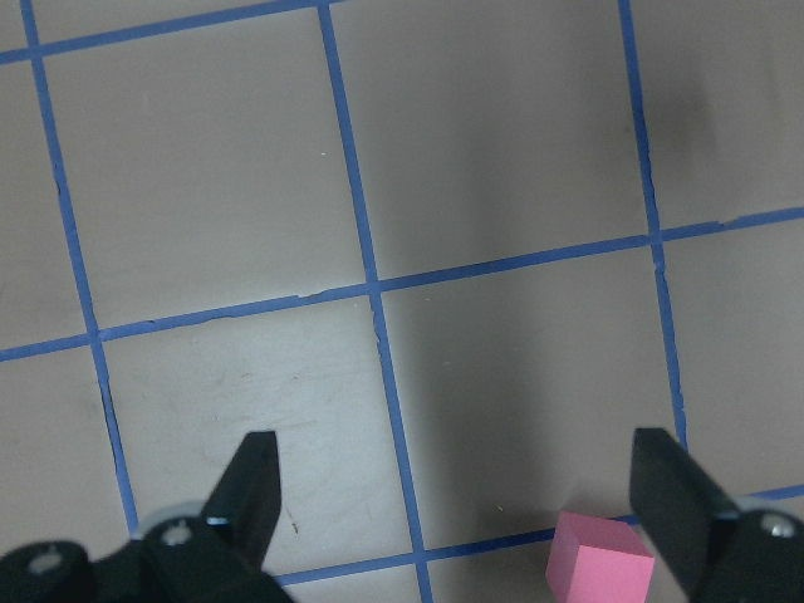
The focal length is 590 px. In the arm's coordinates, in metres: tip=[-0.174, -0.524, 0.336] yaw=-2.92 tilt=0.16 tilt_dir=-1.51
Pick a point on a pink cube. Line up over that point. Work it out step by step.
Pink cube: at (601, 564)
Spot straight below the gripper: (426, 325)
Offset right in the image ≈ 0.128 m
Offset up in the image ≈ -0.181 m
Image right, in the arm's axes = (cos(yaw), sin(yaw)) = (cos(-2.92), sin(-2.92)) = (-0.976, -0.220)
Image up, in the arm's axes = (-sin(yaw), cos(yaw)) = (0.220, -0.976)
Move = offset right · image right + offset up · image up = 0.128 · (-0.976, -0.220) + (-0.181) · (0.220, -0.976) = (-0.165, 0.148) m
Goal = tip + move = (-0.174, -0.524) + (-0.165, 0.148) = (-0.339, -0.376) m
Distance to move = √((-0.165)² + 0.148²) = 0.222 m
Lined up to begin with (within 0.02 m)? 0.222 ≥ 0.02, so no
